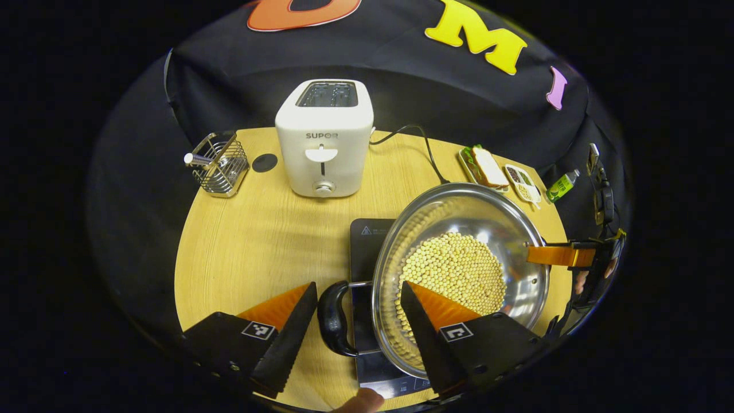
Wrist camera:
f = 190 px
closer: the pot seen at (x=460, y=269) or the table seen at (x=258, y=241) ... the pot
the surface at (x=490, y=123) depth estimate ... 503 millimetres
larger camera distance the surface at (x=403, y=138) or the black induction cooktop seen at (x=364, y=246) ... the surface at (x=403, y=138)
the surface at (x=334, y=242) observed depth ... 261 millimetres
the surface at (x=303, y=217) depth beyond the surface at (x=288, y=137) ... 88 millimetres
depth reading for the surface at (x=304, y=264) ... 235 millimetres
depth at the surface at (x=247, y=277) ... 208 millimetres
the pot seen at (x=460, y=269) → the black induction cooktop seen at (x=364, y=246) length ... 130 millimetres
